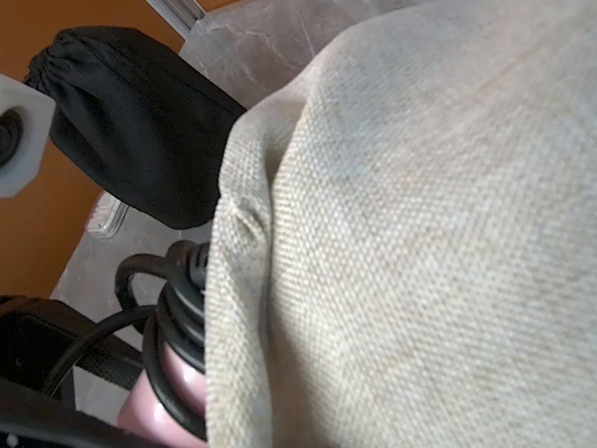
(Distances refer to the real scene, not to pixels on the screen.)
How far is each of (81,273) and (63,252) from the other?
101mm

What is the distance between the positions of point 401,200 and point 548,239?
22 mm

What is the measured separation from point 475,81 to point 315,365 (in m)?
0.06

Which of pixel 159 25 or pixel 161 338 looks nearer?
pixel 161 338

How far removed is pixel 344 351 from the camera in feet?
0.29

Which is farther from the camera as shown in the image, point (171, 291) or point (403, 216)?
point (171, 291)

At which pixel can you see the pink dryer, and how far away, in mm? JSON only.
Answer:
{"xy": [165, 412], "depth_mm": 125}

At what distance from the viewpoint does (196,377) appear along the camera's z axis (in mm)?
119

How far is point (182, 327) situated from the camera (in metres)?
0.12

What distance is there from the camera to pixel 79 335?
6.45 inches

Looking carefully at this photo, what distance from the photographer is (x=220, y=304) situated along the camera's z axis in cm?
9.0

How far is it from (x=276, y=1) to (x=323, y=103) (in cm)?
59.8

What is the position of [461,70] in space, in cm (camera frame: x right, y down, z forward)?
(3.0, -2.8, 9.8)

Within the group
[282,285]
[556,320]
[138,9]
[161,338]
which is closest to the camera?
[556,320]

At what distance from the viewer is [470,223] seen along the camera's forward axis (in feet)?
0.26

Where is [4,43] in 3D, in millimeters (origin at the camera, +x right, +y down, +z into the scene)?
(-394, -225, 628)

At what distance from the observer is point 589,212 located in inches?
2.86

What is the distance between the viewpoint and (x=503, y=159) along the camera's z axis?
0.263 ft
